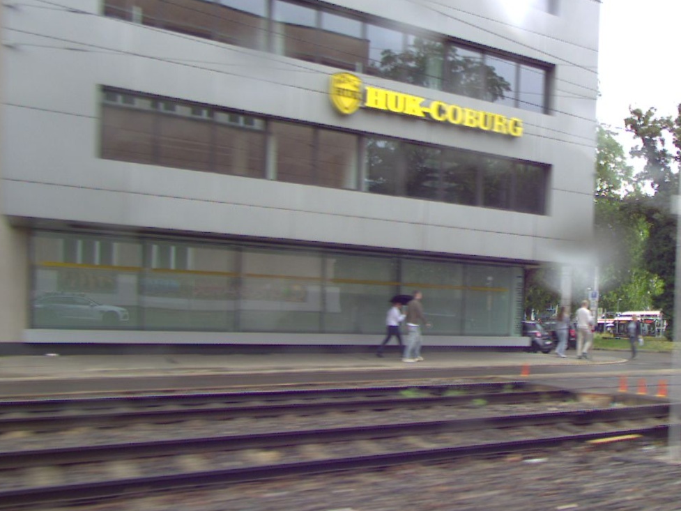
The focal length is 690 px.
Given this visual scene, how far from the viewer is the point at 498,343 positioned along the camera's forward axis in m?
23.5

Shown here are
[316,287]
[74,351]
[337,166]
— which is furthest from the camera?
[316,287]

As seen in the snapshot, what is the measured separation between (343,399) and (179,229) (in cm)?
916

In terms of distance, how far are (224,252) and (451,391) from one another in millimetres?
10891

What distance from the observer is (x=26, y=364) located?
52.5 feet

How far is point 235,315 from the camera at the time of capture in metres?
20.6

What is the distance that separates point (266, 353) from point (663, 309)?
88.9 feet

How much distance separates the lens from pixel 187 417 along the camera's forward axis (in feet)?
30.5

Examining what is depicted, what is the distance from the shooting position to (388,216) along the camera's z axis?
62.7 ft

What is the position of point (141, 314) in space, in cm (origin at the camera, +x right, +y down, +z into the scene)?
(-528, 157, 1977)

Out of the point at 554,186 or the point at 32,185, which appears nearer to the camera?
the point at 32,185

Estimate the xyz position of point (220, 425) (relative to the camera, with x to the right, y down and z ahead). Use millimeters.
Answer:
(-1470, 2039, 8770)

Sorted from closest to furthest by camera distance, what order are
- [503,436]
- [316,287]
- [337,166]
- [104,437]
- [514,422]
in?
[104,437] < [503,436] < [514,422] < [337,166] < [316,287]

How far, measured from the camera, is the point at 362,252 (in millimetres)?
22281

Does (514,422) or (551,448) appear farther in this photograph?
(514,422)

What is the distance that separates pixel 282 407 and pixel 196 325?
408 inches

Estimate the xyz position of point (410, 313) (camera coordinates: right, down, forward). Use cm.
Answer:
(202, 157, 1951)

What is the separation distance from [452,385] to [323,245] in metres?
9.61

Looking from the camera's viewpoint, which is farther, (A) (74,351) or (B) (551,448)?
(A) (74,351)

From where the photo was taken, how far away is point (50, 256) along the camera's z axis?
18.9 meters

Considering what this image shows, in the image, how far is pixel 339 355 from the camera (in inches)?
760

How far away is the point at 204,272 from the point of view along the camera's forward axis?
20.5 metres

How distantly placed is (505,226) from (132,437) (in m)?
15.3
